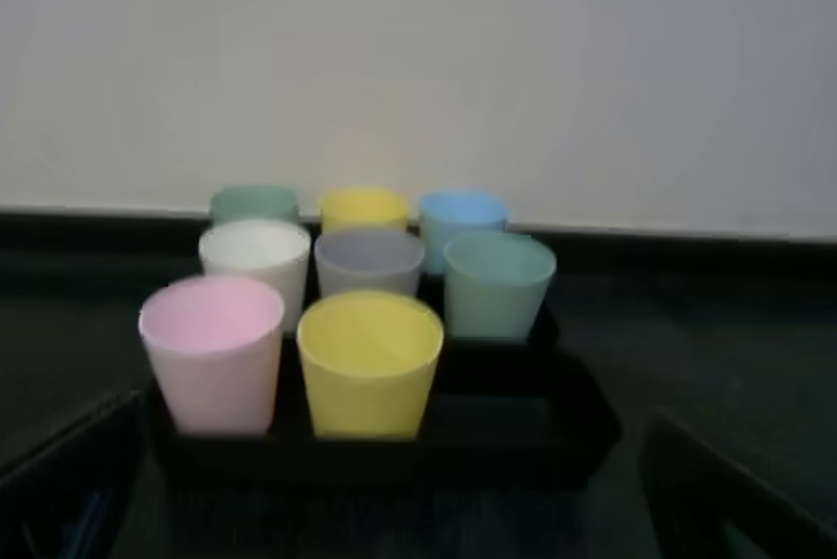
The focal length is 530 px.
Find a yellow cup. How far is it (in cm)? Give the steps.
Pixel: (369, 332)
Endpoints: (369, 292), (369, 436)
Span in pixels = 436 - 292 = 144 px
Actual span ~ 7.9 cm
Depth = focal length * actual span / span in pixels = 530 * 7.9 / 144 = 29.1 cm
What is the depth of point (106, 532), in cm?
8.7
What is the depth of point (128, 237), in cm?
50.6
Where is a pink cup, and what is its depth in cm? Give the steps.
Pixel: (211, 316)
Endpoints: (212, 276), (212, 433)
Span in pixels = 433 - 276 = 157 px
Actual span ~ 8.6 cm
Depth = focal length * actual span / span in pixels = 530 * 8.6 / 157 = 29.0 cm
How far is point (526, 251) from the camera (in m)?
0.371
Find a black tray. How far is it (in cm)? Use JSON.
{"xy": [522, 426], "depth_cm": 33.1}
